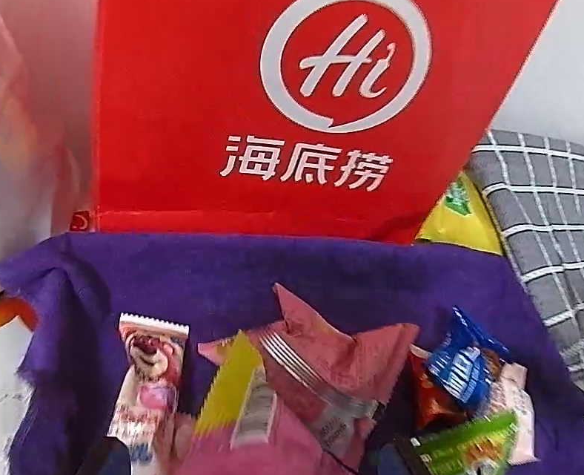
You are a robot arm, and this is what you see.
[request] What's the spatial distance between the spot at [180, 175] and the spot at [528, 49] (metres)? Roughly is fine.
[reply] 0.21 m
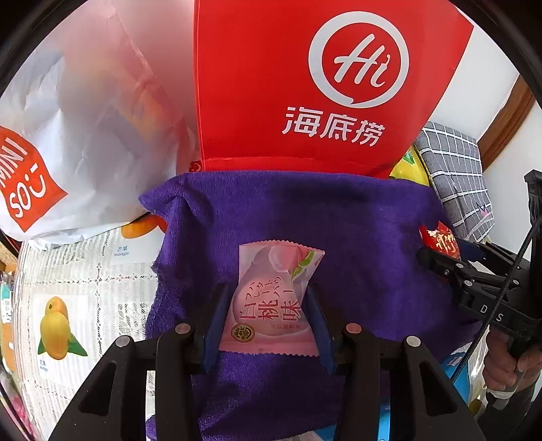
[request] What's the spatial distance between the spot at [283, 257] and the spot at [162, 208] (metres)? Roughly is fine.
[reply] 0.11 m
